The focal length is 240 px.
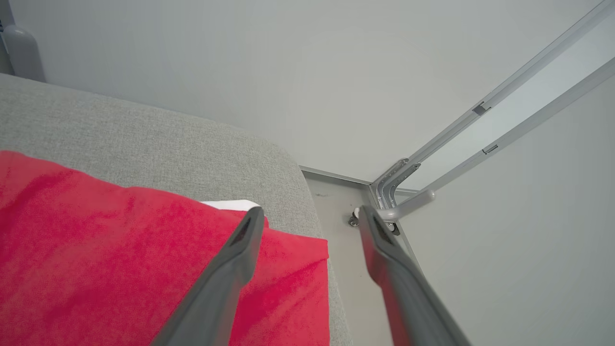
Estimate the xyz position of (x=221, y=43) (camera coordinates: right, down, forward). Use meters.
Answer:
(-0.160, -0.277, 0.439)

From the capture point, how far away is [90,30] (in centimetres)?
38.5

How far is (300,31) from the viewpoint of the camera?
0.444 metres

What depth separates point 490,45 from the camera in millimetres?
513

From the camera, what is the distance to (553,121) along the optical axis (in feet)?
1.853

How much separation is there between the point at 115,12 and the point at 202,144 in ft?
1.101

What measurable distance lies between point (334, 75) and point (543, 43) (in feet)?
1.643

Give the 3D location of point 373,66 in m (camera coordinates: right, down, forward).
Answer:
(0.148, -0.277, 0.522)

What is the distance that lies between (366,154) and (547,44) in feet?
1.644

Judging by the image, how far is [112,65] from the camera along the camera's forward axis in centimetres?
43.7

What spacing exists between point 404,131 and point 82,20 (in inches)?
29.40

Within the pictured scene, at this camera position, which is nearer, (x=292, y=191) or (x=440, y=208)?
(x=292, y=191)

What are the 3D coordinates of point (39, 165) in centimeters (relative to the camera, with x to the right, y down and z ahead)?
(-18.6, -1.8, 15.6)

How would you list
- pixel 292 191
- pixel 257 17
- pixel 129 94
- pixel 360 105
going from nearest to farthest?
pixel 292 191 → pixel 257 17 → pixel 129 94 → pixel 360 105

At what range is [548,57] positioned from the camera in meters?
0.535

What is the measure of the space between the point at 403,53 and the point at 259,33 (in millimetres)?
306

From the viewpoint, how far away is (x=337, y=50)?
481mm

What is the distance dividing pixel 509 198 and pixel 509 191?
0.020 m

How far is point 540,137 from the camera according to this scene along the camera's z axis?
1.926ft

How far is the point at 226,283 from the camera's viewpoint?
0.233 feet

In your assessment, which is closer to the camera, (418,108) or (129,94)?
(129,94)

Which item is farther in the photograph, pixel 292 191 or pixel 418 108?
pixel 418 108

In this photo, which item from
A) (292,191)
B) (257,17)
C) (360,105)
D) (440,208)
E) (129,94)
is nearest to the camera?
(292,191)
